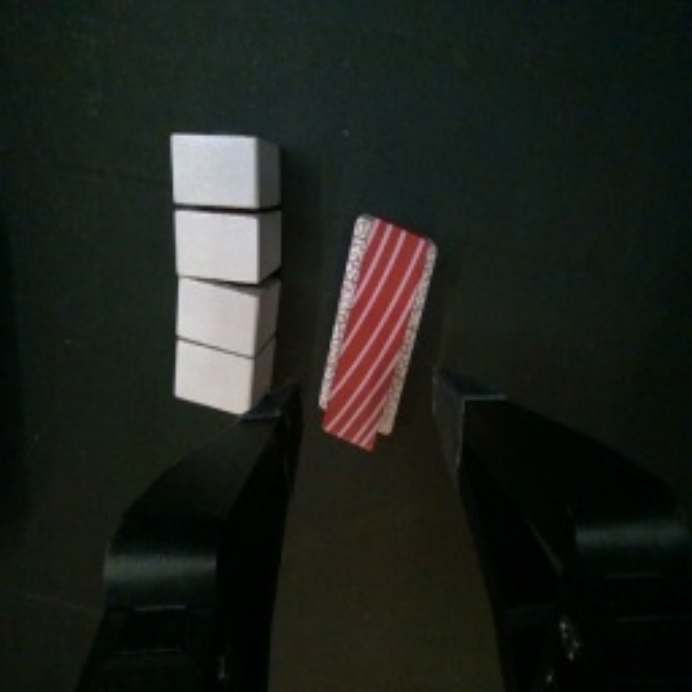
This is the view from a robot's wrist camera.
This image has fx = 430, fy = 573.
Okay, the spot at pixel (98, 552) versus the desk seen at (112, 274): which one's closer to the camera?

the desk seen at (112, 274)

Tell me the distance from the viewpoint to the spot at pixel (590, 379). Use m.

about 0.211 m

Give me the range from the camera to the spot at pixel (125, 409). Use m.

about 0.257 m

